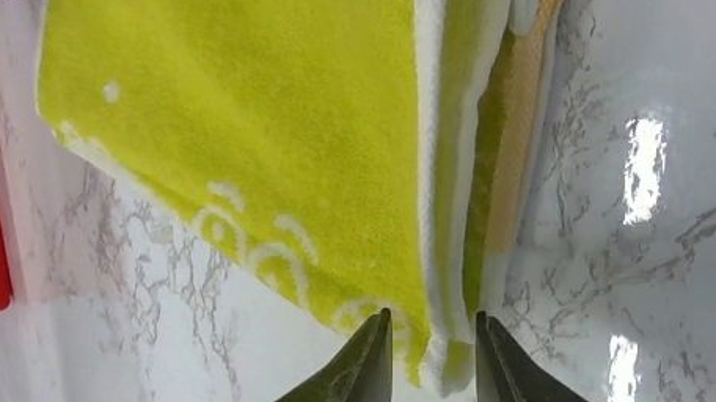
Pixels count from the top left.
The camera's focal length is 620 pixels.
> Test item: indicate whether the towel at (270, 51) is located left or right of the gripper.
Left
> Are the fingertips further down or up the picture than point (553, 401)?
Up
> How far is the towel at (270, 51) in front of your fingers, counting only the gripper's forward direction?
84 millimetres
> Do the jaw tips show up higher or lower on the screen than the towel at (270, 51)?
Lower
